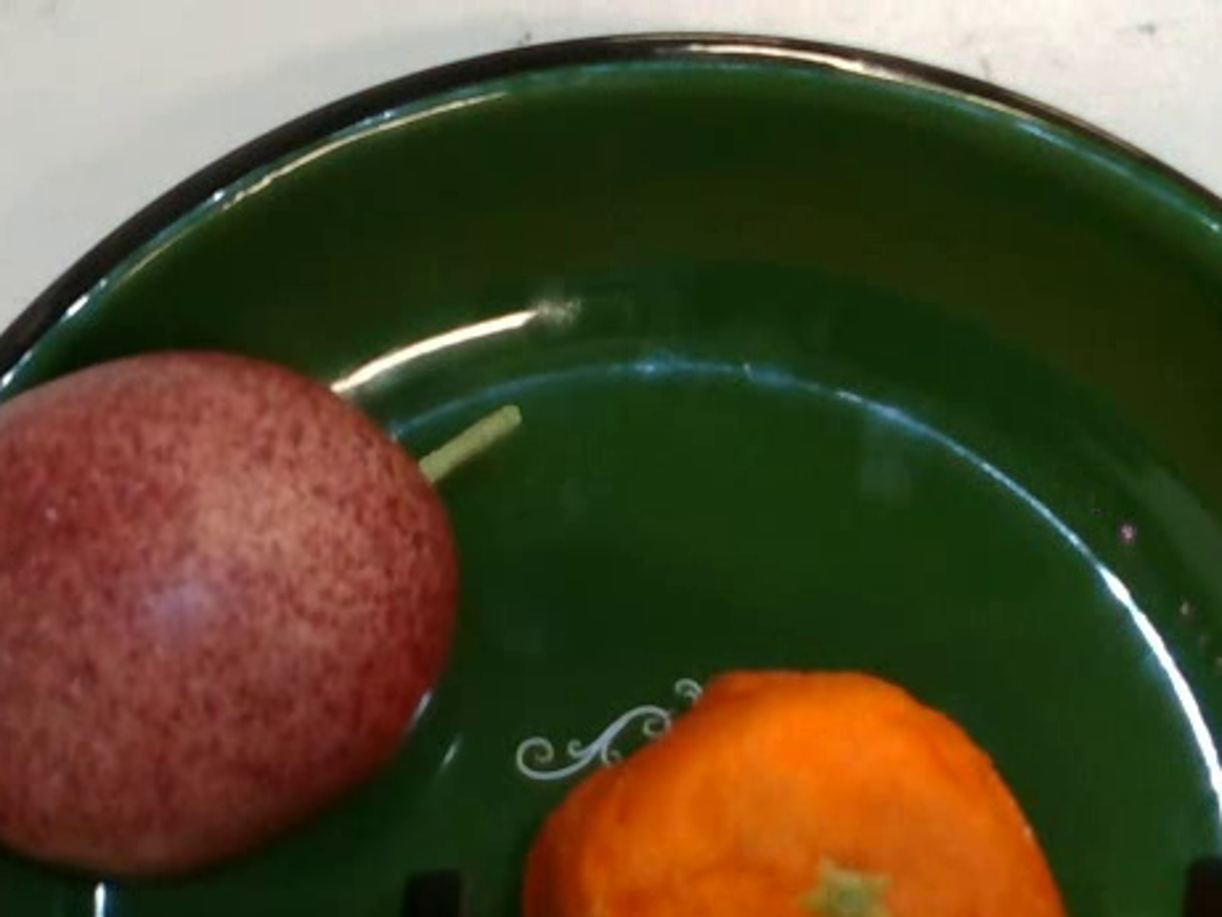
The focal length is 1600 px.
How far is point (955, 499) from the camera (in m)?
0.235
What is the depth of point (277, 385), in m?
0.187
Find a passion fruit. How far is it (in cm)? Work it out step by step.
Location: (165, 608)
Opposite edges: (42, 386), (284, 825)
Size in pixels = sqrt((284 - 42)**2 + (825 - 386)**2) = 501 px
True size ~ 5.7 cm
Depth = focal length * true size / size in pixels = 1600 * 5.7 / 501 = 18.2 cm
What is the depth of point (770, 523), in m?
0.234
